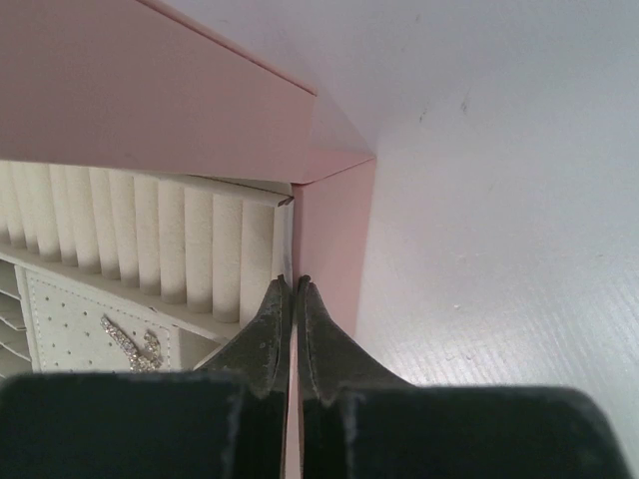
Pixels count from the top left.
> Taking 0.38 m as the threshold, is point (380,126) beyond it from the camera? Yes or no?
No.
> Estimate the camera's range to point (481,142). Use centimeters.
18.1 cm.
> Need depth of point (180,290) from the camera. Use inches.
7.2 in.
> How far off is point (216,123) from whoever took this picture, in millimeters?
106 mm.
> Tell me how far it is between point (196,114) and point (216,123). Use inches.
0.3 in.
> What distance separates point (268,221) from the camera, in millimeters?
153 mm.
